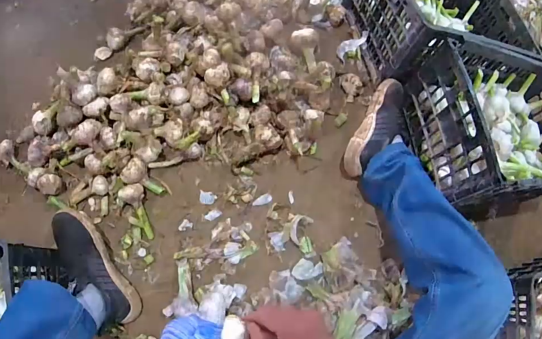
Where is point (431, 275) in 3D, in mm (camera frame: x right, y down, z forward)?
(262, 155, 493)

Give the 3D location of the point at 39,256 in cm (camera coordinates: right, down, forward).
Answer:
(-42.4, 15.8, 52.7)

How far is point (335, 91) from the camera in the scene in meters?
0.839

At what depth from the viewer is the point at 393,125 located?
0.734 m

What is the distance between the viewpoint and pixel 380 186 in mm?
699

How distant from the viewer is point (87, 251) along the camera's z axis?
1.927 ft

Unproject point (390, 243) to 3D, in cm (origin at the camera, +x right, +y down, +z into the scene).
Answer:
(25.5, 14.5, 69.2)

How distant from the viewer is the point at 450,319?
422mm

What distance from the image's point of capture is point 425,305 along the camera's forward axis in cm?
46.6

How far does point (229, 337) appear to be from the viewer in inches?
13.17

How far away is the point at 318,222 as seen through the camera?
2.339 feet

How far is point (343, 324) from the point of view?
61.2 cm
